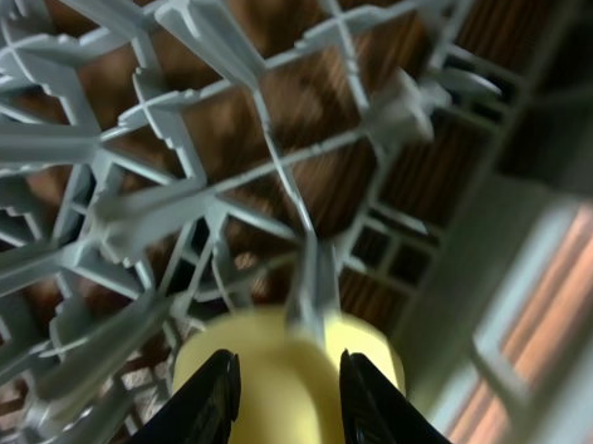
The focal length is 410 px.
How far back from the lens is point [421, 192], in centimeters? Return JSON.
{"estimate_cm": 17.2}

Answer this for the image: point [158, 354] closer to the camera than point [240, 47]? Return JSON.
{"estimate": false}

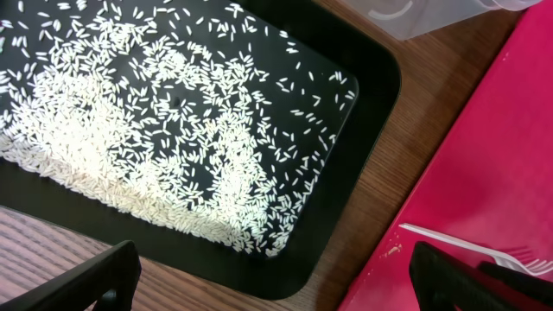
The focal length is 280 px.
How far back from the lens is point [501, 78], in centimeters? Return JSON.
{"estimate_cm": 25.0}

